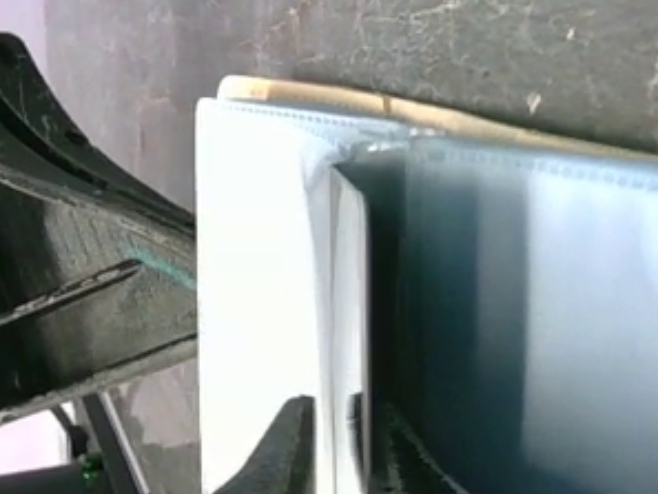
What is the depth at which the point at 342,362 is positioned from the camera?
0.481 feet

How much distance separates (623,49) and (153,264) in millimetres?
125

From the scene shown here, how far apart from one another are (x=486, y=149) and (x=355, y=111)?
48 mm

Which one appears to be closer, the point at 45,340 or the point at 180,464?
the point at 45,340

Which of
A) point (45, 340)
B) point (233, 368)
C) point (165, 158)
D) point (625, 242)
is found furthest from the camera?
point (165, 158)

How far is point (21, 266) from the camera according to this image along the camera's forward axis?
217mm

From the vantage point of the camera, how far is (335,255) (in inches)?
5.67

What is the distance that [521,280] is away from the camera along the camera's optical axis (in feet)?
0.36

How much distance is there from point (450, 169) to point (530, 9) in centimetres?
2.4

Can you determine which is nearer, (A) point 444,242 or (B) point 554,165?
(B) point 554,165

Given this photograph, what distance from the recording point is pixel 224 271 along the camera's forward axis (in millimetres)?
181

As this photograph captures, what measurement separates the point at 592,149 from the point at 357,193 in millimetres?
38

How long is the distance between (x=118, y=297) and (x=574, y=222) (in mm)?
132

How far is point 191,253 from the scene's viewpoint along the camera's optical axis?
0.20 metres

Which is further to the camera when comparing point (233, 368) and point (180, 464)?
point (180, 464)

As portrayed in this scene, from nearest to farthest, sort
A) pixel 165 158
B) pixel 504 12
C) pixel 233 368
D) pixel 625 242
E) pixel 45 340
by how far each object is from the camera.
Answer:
pixel 625 242
pixel 504 12
pixel 233 368
pixel 45 340
pixel 165 158

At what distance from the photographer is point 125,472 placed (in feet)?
1.40

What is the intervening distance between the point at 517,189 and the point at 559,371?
0.93 inches

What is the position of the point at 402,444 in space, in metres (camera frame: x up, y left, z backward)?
(-0.027, -0.010, -0.119)

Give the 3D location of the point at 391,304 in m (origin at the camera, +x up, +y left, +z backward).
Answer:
(-0.010, -0.010, -0.141)

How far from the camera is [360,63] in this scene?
0.548 ft

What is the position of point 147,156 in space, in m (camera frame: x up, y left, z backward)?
(0.034, 0.069, -0.337)

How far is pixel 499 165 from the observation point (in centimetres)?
11.5
